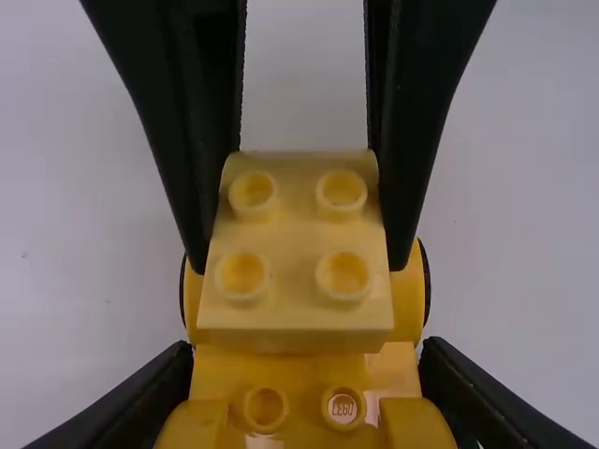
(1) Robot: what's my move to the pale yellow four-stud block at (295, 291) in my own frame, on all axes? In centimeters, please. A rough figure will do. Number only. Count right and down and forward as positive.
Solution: [+0, -3, -2]
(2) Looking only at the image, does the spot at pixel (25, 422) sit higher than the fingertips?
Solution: no
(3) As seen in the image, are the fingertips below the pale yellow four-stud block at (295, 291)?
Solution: yes
